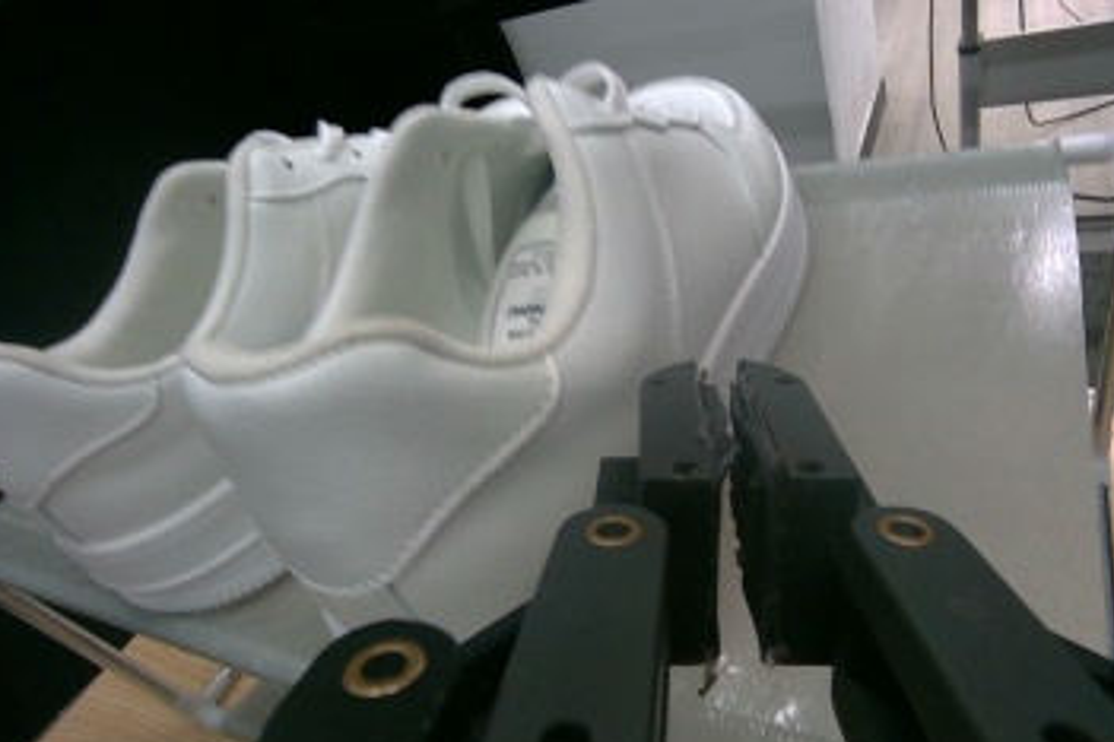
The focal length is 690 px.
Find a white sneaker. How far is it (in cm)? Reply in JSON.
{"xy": [103, 458], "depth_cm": 18.3}
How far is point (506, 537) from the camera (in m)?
0.114
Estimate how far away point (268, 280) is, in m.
0.207
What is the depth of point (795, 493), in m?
0.076
